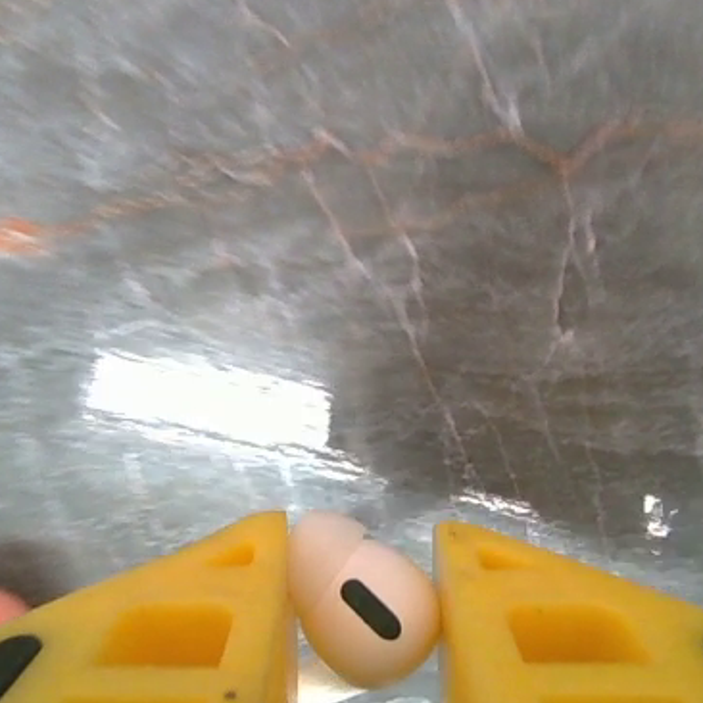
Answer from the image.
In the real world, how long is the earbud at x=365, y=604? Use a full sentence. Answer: At its longest, the earbud at x=365, y=604 measures roughly 20 mm.
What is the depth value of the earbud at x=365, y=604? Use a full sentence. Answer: The camera is separated from the earbud at x=365, y=604 by 83 mm.
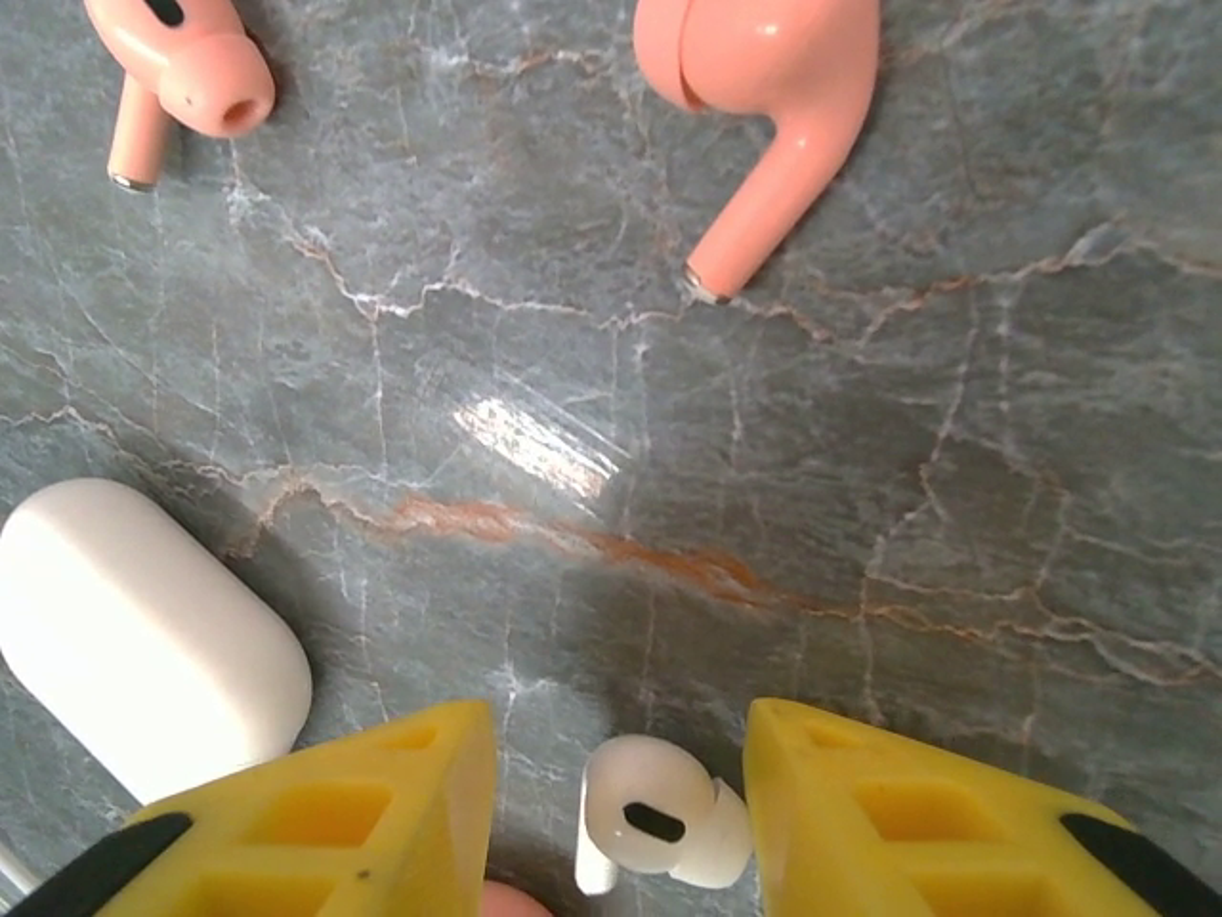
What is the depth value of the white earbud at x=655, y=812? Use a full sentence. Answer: The camera is separated from the white earbud at x=655, y=812 by 86 mm.
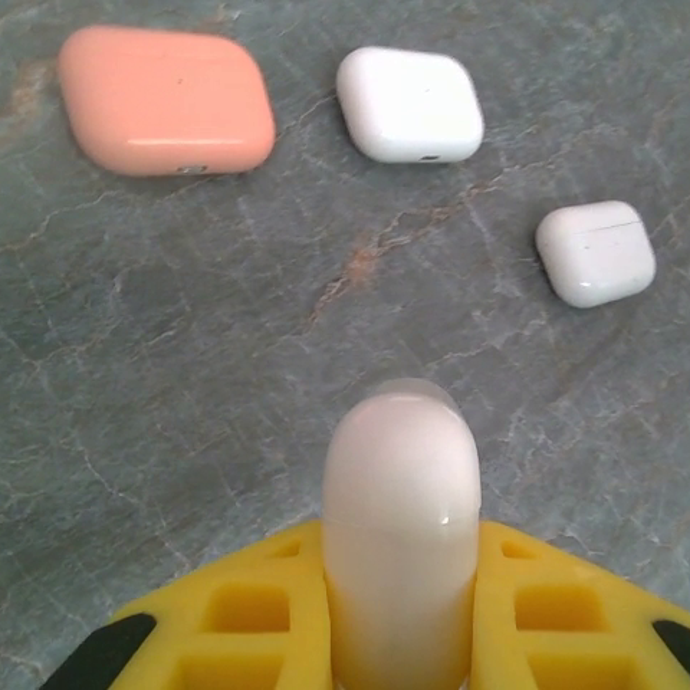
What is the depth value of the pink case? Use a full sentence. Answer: The camera is separated from the pink case by 163 mm.
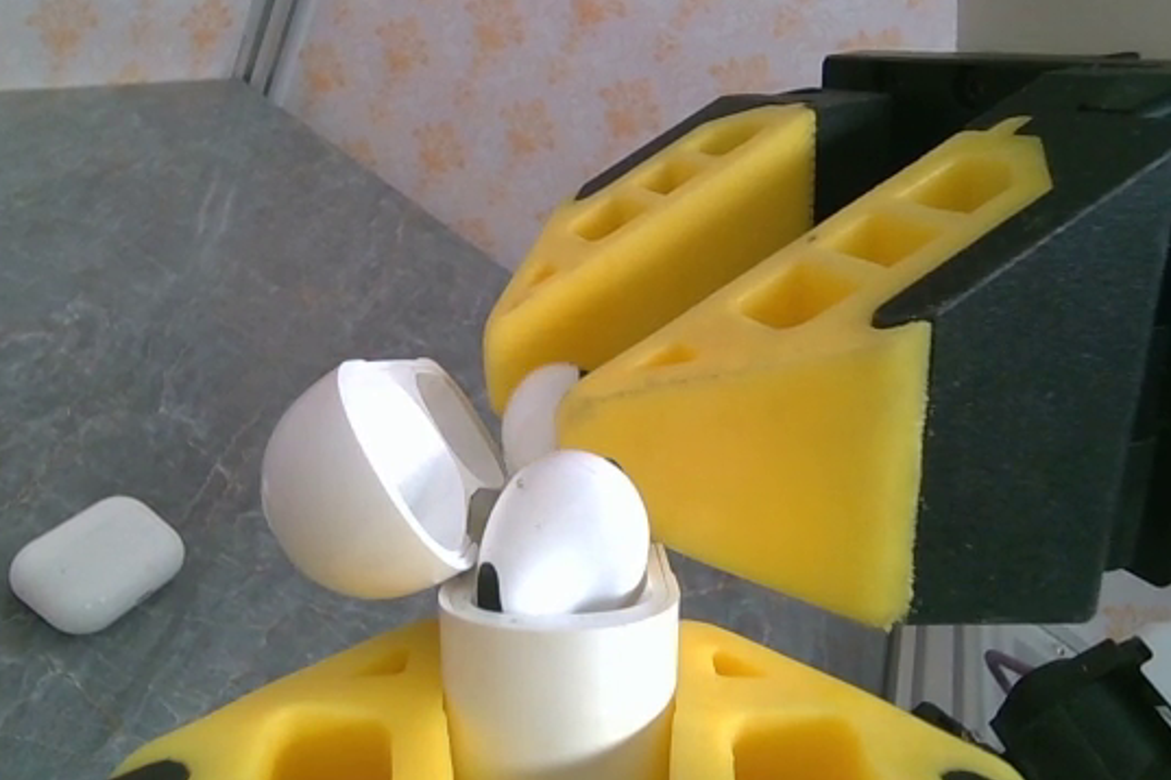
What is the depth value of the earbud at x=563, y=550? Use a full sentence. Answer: The camera is separated from the earbud at x=563, y=550 by 71 mm.
